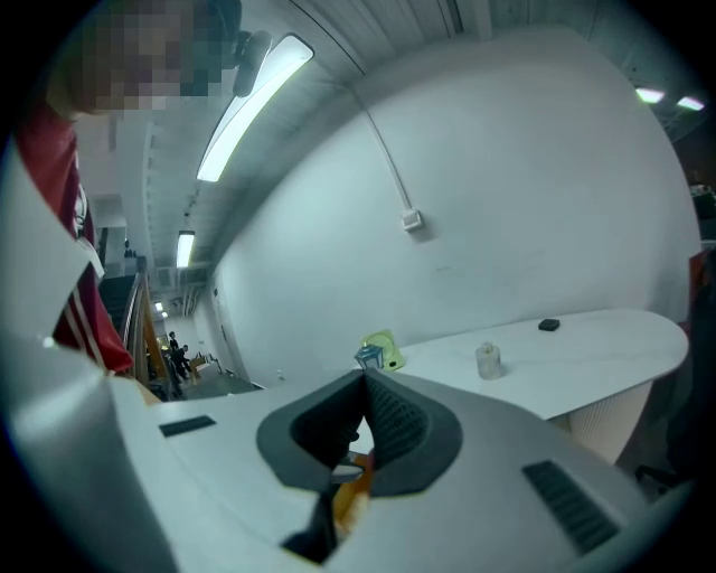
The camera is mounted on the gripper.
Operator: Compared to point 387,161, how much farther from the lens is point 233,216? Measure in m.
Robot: 1.129 m.
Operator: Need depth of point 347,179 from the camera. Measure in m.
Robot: 0.951 m.
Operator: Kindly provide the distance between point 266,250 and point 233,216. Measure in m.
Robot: 1.163 m.
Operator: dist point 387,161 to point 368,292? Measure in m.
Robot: 0.752 m.
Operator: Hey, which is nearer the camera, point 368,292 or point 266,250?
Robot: Point 368,292.
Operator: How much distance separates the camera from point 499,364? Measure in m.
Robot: 0.362 m.
